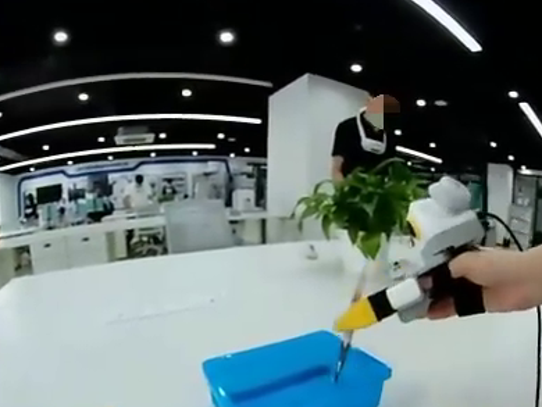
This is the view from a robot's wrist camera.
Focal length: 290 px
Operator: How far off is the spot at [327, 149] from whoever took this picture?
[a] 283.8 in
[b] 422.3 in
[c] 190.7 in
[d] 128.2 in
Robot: d
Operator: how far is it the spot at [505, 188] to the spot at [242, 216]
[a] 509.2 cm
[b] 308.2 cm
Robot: a
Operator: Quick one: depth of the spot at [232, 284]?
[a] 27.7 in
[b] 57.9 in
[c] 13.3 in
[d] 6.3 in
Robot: a
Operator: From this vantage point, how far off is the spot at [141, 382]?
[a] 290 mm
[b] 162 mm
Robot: a
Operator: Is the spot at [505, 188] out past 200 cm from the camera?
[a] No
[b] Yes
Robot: b
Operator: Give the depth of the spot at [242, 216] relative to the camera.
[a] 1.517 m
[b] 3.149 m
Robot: b
